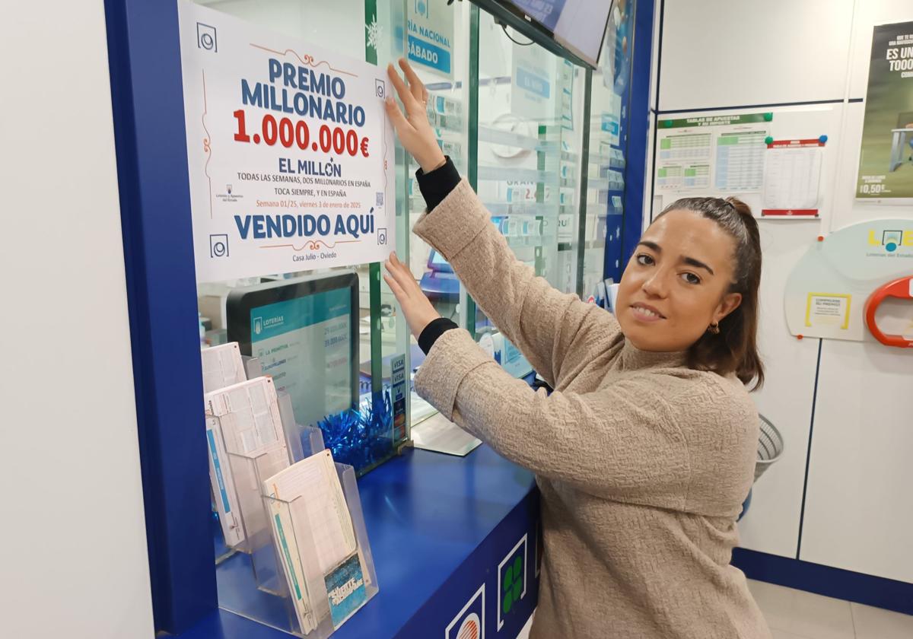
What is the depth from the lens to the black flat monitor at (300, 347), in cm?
126.7
